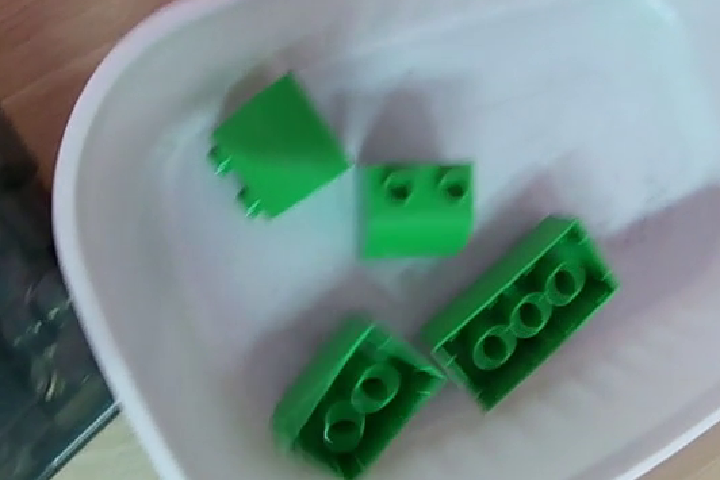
Question: After exchanging the two side halves of this picture, would the right half contain the green lego at x=543, y=290?
Answer: no

Question: If the image were rotated by 180 degrees, would the green brick at x=367, y=381 lie to the left or right of the green lego at x=543, y=290?
Answer: right

